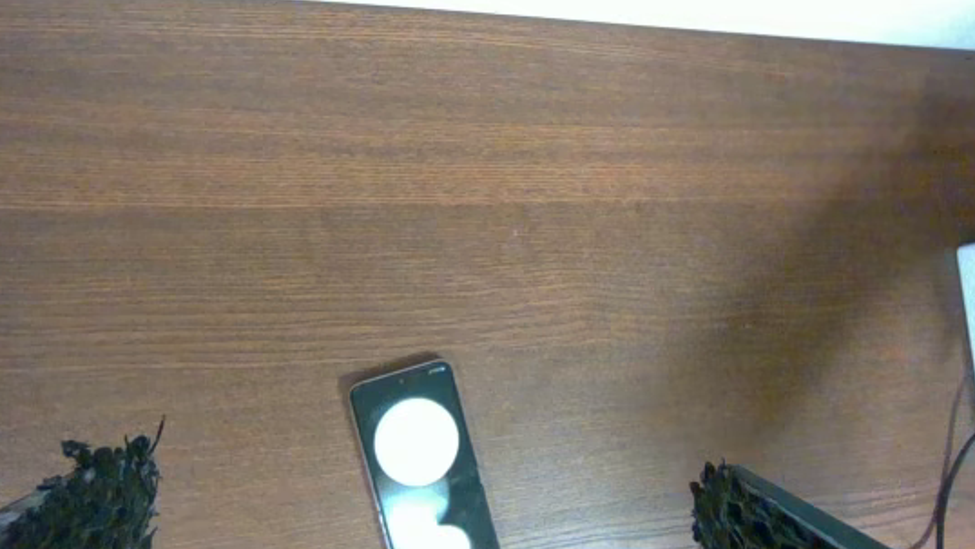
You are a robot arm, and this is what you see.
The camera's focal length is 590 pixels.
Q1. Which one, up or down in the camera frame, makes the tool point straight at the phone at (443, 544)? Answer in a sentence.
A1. In my own camera frame, to point at the phone at (443, 544) I have to go down.

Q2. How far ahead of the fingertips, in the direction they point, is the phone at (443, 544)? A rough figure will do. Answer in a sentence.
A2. Along the gripper's pointing direction, the phone at (443, 544) lies ahead of the fingertips by 8 in.

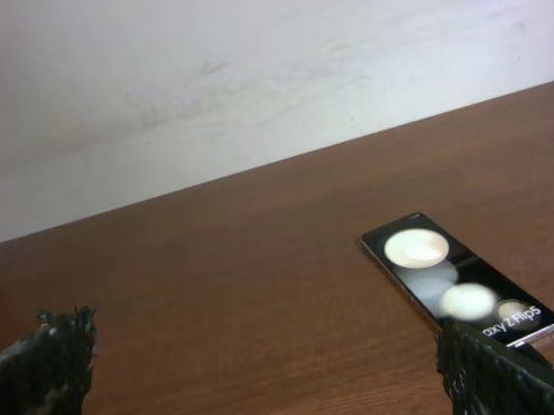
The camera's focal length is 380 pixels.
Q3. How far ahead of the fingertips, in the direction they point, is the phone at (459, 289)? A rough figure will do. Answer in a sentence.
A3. Along the gripper's pointing direction, the phone at (459, 289) lies ahead of the fingertips by 7 in.

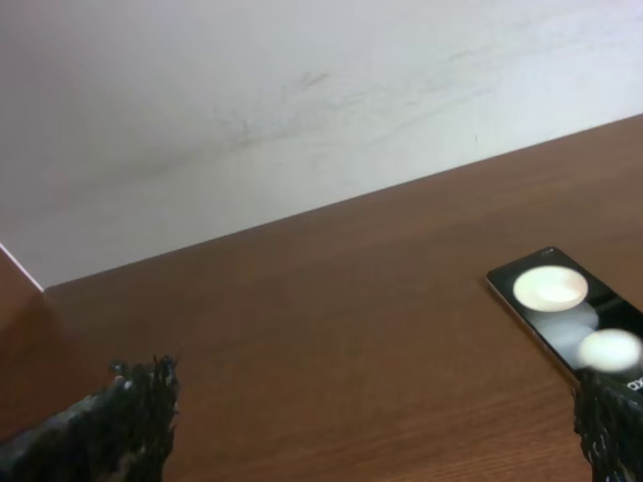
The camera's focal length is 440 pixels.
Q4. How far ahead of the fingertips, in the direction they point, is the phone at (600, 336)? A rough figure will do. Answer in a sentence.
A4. Along the gripper's pointing direction, the phone at (600, 336) lies ahead of the fingertips by 7 in.

